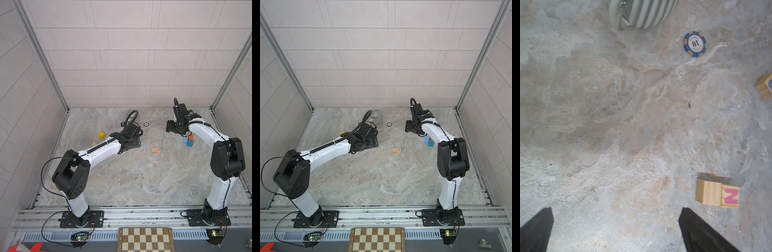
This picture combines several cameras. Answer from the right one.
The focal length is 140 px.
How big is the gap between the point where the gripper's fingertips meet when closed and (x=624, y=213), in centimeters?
10.9

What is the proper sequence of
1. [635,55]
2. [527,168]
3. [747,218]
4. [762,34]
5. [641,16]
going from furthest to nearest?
[762,34] > [747,218] > [635,55] > [641,16] > [527,168]

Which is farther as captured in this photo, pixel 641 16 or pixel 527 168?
pixel 641 16

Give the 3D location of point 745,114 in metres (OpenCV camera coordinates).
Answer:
(0.163, -0.016, 0.279)

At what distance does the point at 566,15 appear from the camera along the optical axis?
0.619ft

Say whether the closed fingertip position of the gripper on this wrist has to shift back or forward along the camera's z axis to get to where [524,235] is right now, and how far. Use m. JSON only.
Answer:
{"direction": "back", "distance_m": 0.035}

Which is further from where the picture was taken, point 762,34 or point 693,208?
point 762,34

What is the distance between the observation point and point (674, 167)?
21.9 centimetres

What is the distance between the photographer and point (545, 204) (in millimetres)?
148

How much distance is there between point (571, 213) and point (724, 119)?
26.5 cm

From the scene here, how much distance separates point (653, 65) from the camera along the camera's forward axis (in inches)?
8.98

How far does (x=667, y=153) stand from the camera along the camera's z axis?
0.714ft

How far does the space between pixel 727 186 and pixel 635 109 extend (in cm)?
17.0

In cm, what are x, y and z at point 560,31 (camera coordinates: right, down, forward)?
(-11.9, -12.3, 18.3)

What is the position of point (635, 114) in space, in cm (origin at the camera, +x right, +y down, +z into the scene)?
(-1.7, -1.5, 20.7)

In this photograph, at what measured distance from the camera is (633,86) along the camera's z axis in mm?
211

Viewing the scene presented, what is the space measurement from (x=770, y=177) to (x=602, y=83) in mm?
310

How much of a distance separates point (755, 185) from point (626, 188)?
21.5 cm

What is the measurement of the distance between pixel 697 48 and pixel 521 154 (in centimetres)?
29.9

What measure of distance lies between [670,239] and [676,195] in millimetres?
56

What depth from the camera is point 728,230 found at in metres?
0.238

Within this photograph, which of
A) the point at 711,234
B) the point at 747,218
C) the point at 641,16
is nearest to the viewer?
the point at 711,234

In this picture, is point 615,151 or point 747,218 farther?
point 747,218

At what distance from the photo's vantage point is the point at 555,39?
17.9 cm

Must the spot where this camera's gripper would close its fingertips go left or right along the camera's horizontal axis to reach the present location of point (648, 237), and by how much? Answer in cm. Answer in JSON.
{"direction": "right", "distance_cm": 2.2}

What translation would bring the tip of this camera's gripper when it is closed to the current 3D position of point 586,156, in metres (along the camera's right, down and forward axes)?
(-0.059, -0.018, 0.085)

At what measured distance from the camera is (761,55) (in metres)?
0.310
